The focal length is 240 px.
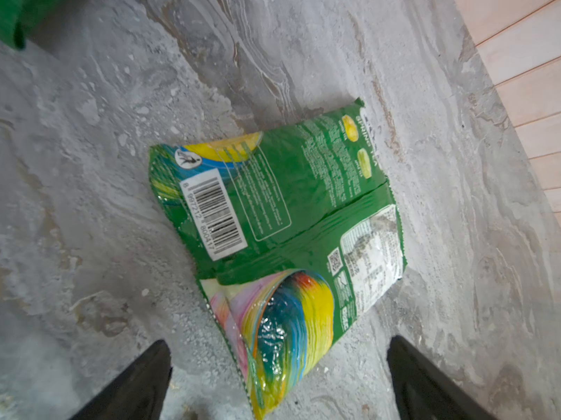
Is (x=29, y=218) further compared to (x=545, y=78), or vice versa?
(x=545, y=78)

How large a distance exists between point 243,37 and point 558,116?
45.4 cm

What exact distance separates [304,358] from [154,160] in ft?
0.392

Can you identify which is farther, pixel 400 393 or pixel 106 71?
pixel 106 71

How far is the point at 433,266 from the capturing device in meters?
0.233

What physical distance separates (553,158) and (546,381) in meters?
0.331

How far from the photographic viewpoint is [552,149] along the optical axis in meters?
0.371

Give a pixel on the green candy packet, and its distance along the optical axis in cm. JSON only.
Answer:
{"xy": [276, 218], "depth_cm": 11.6}

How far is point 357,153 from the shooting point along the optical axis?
0.501ft

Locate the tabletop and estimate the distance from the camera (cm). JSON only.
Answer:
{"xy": [58, 182], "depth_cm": 9.9}

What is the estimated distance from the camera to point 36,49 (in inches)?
3.91

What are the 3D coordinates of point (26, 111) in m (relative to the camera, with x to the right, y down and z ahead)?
(-0.103, -0.037, 0.096)

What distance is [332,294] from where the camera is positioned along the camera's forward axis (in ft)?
0.439

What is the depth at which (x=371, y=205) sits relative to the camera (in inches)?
6.17

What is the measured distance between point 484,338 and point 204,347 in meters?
0.330

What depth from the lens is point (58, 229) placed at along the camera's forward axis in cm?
9.7

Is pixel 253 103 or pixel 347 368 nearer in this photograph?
pixel 253 103

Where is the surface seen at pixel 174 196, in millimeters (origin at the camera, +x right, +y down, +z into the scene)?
(-47, -5, 104)

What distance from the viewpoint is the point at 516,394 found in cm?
31.0
